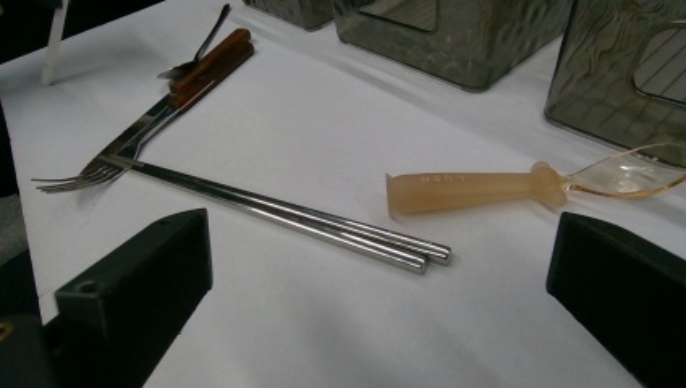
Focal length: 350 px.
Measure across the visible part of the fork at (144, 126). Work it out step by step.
True size ≈ 19.1 cm
Edge pixels: (56, 192), (253, 47)
Size in pixels = √((253 − 56)² + (192 − 47)²) = 245 px
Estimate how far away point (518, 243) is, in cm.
15.2
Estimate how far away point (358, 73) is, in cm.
26.8
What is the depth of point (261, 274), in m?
0.165
